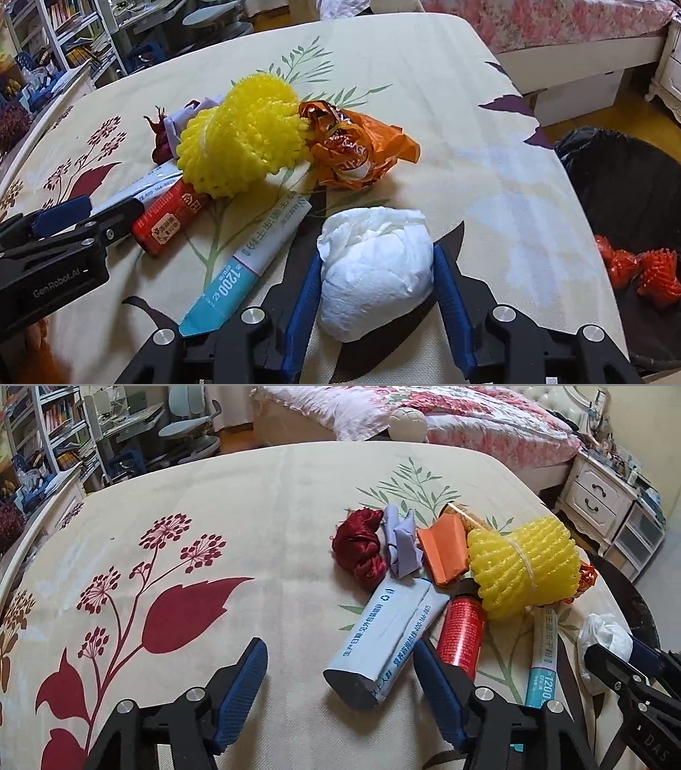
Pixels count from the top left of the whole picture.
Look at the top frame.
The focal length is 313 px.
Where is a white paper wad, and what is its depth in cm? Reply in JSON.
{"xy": [376, 272], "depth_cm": 10.2}
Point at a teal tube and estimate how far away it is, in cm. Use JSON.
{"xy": [246, 274], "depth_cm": 12.7}
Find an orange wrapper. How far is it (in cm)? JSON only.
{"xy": [356, 150], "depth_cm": 13.6}
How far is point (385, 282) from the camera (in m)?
0.100
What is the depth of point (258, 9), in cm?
241.2
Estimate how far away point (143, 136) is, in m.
0.236
